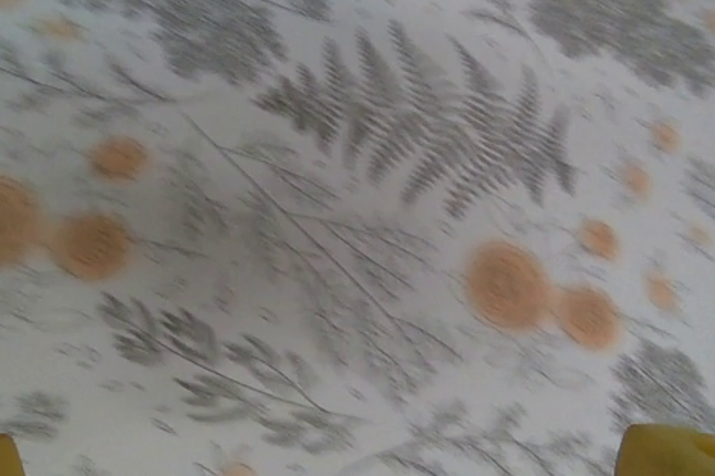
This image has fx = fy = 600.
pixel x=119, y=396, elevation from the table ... 0 mm
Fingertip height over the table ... 136 mm
